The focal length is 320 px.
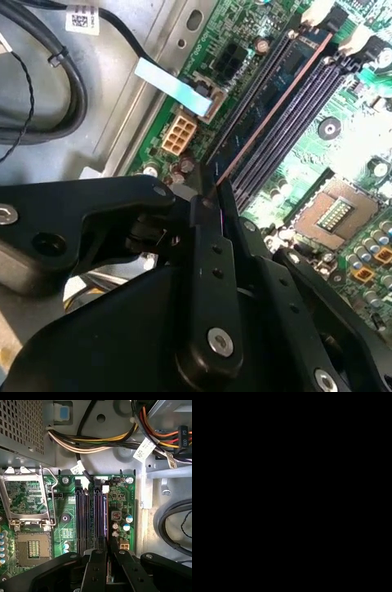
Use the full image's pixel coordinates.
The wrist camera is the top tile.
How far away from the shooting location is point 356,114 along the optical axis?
162 mm

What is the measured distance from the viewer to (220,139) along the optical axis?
0.521ft

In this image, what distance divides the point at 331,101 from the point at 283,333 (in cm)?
12.6

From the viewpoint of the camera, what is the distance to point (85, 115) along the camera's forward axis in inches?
6.74

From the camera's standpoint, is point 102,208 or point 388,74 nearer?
point 102,208

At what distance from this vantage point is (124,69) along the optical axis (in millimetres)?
164

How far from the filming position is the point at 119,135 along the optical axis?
17.7cm

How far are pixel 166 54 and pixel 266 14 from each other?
0.163 ft

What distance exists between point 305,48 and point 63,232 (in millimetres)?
121

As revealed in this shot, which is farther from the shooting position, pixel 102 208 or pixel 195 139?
pixel 195 139

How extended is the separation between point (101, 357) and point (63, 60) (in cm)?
13.8

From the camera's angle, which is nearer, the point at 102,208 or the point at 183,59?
the point at 102,208

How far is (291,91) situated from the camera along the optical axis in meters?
0.151

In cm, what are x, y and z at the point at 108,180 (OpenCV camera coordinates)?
(-2.8, -0.5, 10.2)

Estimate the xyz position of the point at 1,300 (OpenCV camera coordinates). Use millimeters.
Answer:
(-39, 21, 64)

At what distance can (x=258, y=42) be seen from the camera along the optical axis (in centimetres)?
13.6

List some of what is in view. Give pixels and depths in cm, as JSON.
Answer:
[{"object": "ram", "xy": [277, 98], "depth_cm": 14.1}, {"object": "white latch", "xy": [318, 12], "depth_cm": 12.5}]

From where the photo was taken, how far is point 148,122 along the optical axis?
0.169 metres
